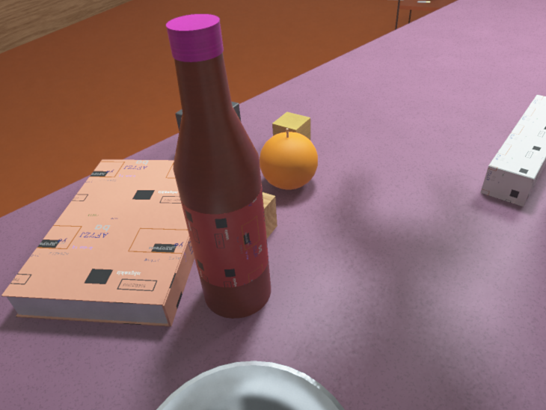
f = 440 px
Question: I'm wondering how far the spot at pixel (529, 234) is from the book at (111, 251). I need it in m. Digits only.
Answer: 0.396

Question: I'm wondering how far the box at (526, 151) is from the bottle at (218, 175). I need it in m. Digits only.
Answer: 0.363

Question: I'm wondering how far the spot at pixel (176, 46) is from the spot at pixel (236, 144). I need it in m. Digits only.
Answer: 0.069

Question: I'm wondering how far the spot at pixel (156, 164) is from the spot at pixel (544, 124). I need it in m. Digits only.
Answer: 0.452

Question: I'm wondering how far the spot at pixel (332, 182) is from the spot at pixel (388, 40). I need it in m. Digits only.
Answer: 0.489

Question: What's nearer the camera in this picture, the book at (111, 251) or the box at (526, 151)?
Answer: book

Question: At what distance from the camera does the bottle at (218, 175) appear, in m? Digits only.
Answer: 0.278

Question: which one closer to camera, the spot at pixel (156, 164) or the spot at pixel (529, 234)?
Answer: spot at pixel (529, 234)

